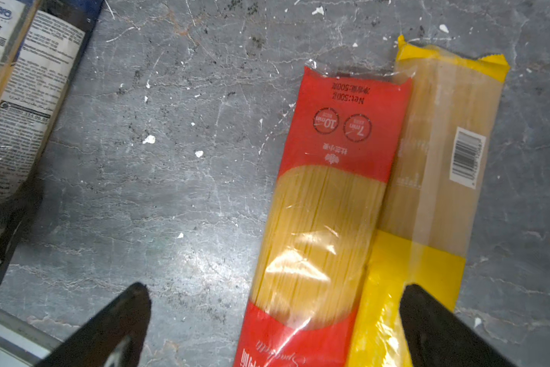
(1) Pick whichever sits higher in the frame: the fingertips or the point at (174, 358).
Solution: the fingertips
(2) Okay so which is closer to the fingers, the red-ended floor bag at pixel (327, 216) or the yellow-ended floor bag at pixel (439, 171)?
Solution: red-ended floor bag
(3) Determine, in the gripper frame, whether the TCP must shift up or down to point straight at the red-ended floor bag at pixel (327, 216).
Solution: down
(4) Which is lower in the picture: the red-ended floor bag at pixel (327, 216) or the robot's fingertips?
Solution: the robot's fingertips
